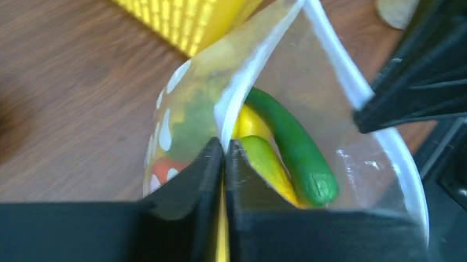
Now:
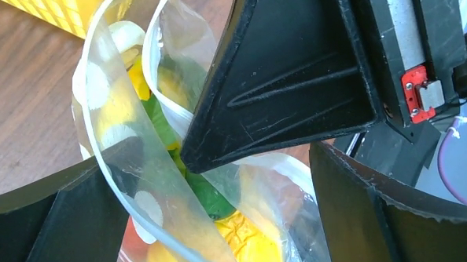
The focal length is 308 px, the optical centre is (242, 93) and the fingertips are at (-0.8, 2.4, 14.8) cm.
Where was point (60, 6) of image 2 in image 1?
[192, 23]
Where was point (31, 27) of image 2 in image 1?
[156, 45]
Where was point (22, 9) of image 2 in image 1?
[156, 29]
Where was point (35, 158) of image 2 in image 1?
[136, 138]
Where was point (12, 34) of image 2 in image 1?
[144, 47]
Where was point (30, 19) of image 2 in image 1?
[157, 39]
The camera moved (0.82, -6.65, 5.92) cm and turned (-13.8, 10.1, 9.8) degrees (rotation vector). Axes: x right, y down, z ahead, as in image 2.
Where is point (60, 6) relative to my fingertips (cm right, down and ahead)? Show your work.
Match in image 1: (192, 23)
Lens distortion: small
Without the rotation = (192, 23) rotated by (13.8, -10.1, -9.8) degrees = (107, -51)
Parallax in y = -51 − 6 = -57 px
Pixels from centre = -51 − 93 = -144 px
Depth = (focal length × move down − pixels from centre × move ahead) / parallax = (308 × (-6.65) − (-144) × 5.92) / (-57) = (-2048.2 − (-852.48)) / (-57) = -1195.72 / (-57) = 21.0 cm
Right of the camera ≈ -12.6 cm
Down from the camera ≈ -6.0 cm
From the fingertips = (right, down, depth) − fingertips = (-12.6, -6.0, 21.0) − (-0.8, 2.4, 14.8) = (-11.8, -8.4, 6.2) cm
Between the fingers? no
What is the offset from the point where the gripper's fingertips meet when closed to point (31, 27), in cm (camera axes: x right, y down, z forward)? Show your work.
Match in image 1: (156, 45)
Lens distortion: small
Without the rotation = (156, 45) rotated by (13.8, -10.1, -9.8) degrees = (70, -19)
Parallax in y = -19 − 27 = -46 px
Pixels from centre = -19 − 93 = -112 px
Depth = (focal length × move down − pixels from centre × move ahead) / parallax = (308 × (-6.65) − (-112) × 5.92) / (-46) = (-2048.2 − (-663.04)) / (-46) = -1385.16 / (-46) = 30.1 cm
Right of the camera ≈ -21.0 cm
Down from the camera ≈ -6.6 cm
From the fingertips = (right, down, depth) − fingertips = (-21.0, -6.6, 30.1) − (-0.8, 2.4, 14.8) = (-20.2, -9.0, 15.3) cm
Between the fingers? no
